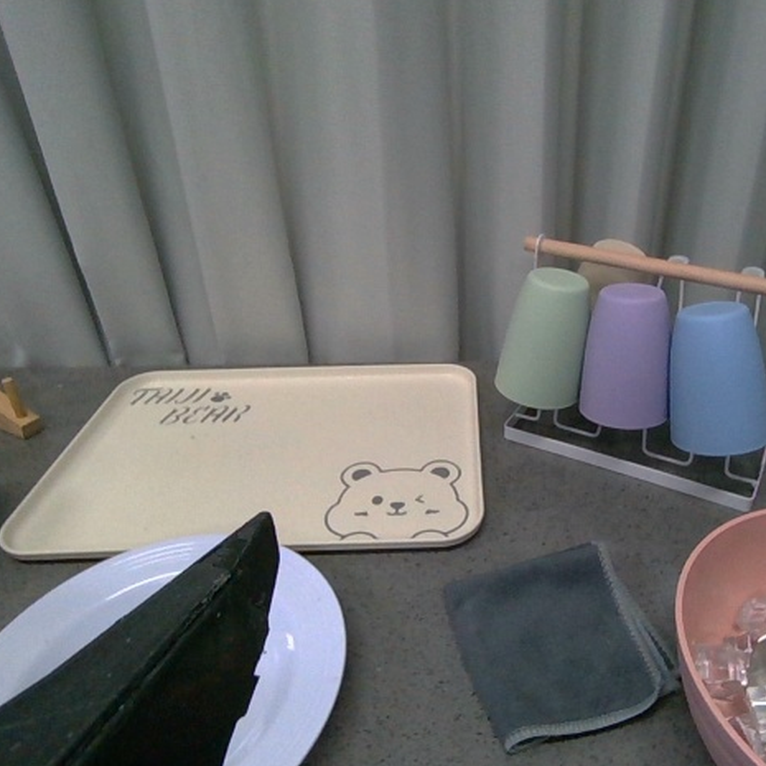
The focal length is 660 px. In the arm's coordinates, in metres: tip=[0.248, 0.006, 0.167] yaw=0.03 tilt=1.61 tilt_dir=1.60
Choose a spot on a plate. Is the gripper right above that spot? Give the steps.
Plate: at (302, 663)
Spot straight below the gripper: below the picture
Gap right in the picture ≈ -0.120 m
Gap up in the picture ≈ 0.189 m
Picture right, in the arm's axes = (cos(yaw), sin(yaw)) = (cos(0.03), sin(0.03)) = (1.000, 0.030)
Picture up, in the arm's axes = (-sin(yaw), cos(yaw)) = (-0.030, 1.000)
Move = gap right × picture right + gap up × picture up = -0.120 × (1.000, 0.030) + 0.189 × (-0.030, 1.000) = (-0.126, 0.185) m
Target = tip + move = (0.248, 0.006) + (-0.126, 0.185) = (0.122, 0.191) m
Distance to move = √((-0.126)² + 0.185²) = 0.224 m
Lined up (within 0.02 m)? 0.224 ≥ 0.02, so no
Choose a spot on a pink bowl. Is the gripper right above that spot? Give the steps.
Pink bowl: at (760, 554)
Spot straight below the gripper: below the picture
Gap right in the picture ≈ 0.159 m
Gap up in the picture ≈ 0.228 m
Picture right, in the arm's axes = (cos(yaw), sin(yaw)) = (cos(0.03), sin(0.03)) = (1.000, 0.030)
Picture up, in the arm's axes = (-sin(yaw), cos(yaw)) = (-0.030, 1.000)
Move = gap right × picture right + gap up × picture up = 0.159 × (1.000, 0.030) + 0.228 × (-0.030, 1.000) = (0.152, 0.233) m
Target = tip + move = (0.248, 0.006) + (0.152, 0.233) = (0.400, 0.239) m
Distance to move = √(0.152² + 0.233²) = 0.278 m
Lined up (within 0.02 m)? 0.278 ≥ 0.02, so no
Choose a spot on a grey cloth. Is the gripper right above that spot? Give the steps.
Grey cloth: at (565, 658)
Spot straight below the gripper: below the picture
Gap right in the picture ≈ 0.039 m
Gap up in the picture ≈ 0.206 m
Picture right, in the arm's axes = (cos(yaw), sin(yaw)) = (cos(0.03), sin(0.03)) = (1.000, 0.030)
Picture up, in the arm's axes = (-sin(yaw), cos(yaw)) = (-0.030, 1.000)
Move = gap right × picture right + gap up × picture up = 0.039 × (1.000, 0.030) + 0.206 × (-0.030, 1.000) = (0.033, 0.207) m
Target = tip + move = (0.248, 0.006) + (0.033, 0.207) = (0.281, 0.213) m
Distance to move = √(0.033² + 0.207²) = 0.210 m
Lined up (within 0.02 m)? 0.210 ≥ 0.02, so no
